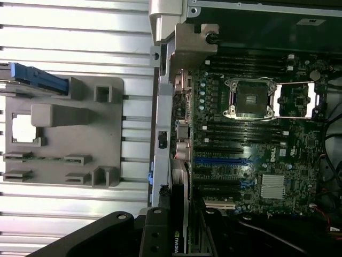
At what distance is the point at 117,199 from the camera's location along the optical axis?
1.350 feet

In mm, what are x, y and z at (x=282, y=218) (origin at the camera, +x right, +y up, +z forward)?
(213, -166, 395)

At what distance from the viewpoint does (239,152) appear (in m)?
0.387

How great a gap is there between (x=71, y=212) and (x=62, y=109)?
0.775ft

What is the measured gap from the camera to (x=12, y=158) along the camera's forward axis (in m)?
0.375

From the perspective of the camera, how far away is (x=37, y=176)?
1.313 ft

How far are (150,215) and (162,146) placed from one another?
13.8cm

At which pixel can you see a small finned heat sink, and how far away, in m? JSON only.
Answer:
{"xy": [273, 187], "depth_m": 0.391}

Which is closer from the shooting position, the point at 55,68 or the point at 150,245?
the point at 150,245

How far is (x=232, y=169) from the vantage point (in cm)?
39.2

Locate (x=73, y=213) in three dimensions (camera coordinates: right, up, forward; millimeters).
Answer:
(-191, -164, 413)

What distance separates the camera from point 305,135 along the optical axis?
1.282 feet

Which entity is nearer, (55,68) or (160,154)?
(160,154)

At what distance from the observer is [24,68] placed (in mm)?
244

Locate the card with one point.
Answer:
[178, 236]

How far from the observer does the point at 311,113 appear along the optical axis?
13.41 inches

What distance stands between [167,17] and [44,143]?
323 millimetres

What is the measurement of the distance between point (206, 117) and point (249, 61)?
12.7cm

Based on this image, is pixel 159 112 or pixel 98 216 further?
pixel 98 216
